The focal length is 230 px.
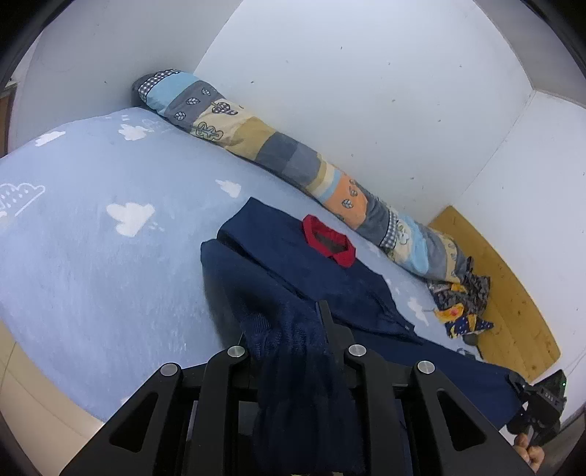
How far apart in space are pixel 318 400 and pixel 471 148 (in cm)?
200.7

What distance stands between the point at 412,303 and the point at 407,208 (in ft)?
3.482

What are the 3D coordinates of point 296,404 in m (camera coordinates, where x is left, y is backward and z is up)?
(-0.001, -0.060, -0.050)

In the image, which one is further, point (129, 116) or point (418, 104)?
point (418, 104)

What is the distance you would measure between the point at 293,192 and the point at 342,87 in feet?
2.729

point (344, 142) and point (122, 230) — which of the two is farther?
point (344, 142)

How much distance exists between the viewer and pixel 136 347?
7.77 inches

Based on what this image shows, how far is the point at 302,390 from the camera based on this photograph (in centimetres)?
6.5

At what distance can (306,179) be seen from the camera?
0.958 metres

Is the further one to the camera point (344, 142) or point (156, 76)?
point (344, 142)

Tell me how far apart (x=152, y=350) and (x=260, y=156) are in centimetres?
85.7

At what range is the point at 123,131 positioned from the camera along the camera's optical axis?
0.529m

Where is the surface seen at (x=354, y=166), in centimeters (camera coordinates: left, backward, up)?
(-40.7, -144.1, 55.3)

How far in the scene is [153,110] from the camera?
72.1 cm

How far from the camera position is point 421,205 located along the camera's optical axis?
63.43 inches

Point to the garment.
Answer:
(329, 285)

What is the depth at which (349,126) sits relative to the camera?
127.3 cm

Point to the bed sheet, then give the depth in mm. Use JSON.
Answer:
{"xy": [109, 238], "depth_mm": 278}

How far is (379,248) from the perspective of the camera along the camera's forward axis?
1072 mm

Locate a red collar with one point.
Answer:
(328, 239)
